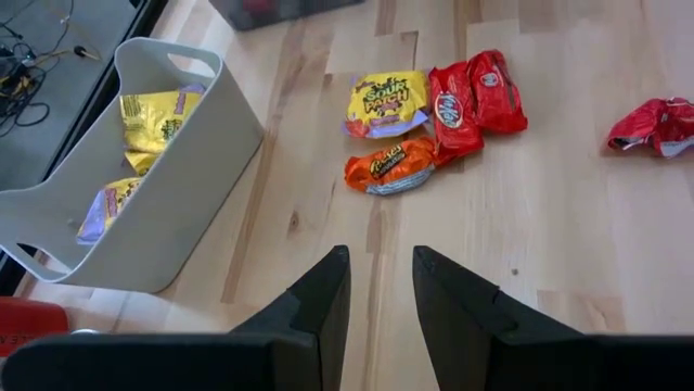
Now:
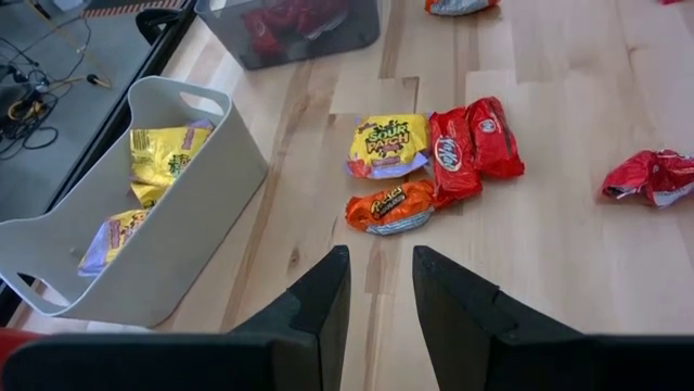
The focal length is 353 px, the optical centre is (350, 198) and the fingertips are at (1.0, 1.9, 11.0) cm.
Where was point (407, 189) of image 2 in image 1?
[406, 147]
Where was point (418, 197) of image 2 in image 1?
[418, 155]
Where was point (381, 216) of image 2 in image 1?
[380, 176]
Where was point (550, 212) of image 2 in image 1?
[553, 166]
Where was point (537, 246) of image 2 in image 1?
[540, 200]
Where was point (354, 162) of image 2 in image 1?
[351, 122]
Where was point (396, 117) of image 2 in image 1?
[394, 75]
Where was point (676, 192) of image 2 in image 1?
[684, 142]
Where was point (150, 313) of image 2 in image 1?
[152, 279]
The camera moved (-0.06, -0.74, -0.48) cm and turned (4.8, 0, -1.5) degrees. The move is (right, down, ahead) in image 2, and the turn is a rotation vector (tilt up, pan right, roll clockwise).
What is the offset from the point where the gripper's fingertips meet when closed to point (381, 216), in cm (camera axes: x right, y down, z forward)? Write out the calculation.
Same point in image 1: (380, 176)
Lens distortion: small
With the camera's turn undone = (380, 176) rotated by (-4.8, 0, 1.5) degrees = (380, 206)
Shift in y = 206 − 216 = -10 px
Pixels from centre = 206 − 198 = 8 px
Depth = (focal length × move down − pixels from centre × move ahead) ÷ shift = (353 × (-0.74) − 8 × (-0.48)) ÷ (-10) = (-261.22 − (-3.84)) ÷ (-10) = -257.38 ÷ (-10) = 25.7 cm
Right of the camera = (x − centre x) × depth ÷ focal length = (381 − 350) × 25.7 ÷ 353 = 2.3 cm
Down from the camera = (y − centre y) × depth ÷ focal length = (216 − 198) × 25.7 ÷ 353 = 1.3 cm
Offset = (right, down, depth) − fingertips = (2.3, 1.3, 25.7) − (1.0, 1.9, 11.0) = (1.3, -0.6, 14.7) cm
Between the fingers? no
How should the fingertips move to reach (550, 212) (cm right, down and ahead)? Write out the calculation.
Same point in image 1: (553, 166)
Lens distortion: small
With the camera's turn undone = (553, 166) rotated by (-4.8, 0, 1.5) degrees = (553, 201)
Shift in y = 201 − 212 = -11 px
Pixels from centre = 201 − 198 = 3 px
Depth = (focal length × move down − pixels from centre × move ahead) ÷ shift = (353 × (-0.74) − 3 × (-0.48)) ÷ (-11) = (-261.22 − (-1.44)) ÷ (-11) = -259.78 ÷ (-11) = 23.6 cm
Right of the camera = (x − centre x) × depth ÷ focal length = (550 − 350) × 23.6 ÷ 353 = 13.4 cm
Down from the camera = (y − centre y) × depth ÷ focal length = (212 − 198) × 23.6 ÷ 353 = 0.9 cm
Offset = (right, down, depth) − fingertips = (13.4, 0.9, 23.6) − (1.0, 1.9, 11.0) = (12.4, -1.0, 12.6) cm
Between the fingers? no
